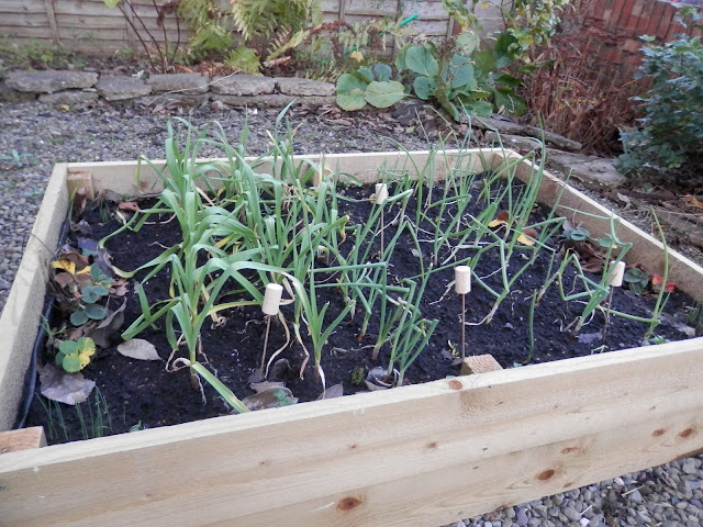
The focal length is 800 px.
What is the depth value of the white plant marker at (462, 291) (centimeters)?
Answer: 112.5cm
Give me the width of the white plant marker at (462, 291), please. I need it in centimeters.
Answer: 1.9cm
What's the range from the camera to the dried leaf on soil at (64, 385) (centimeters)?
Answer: 113.0cm
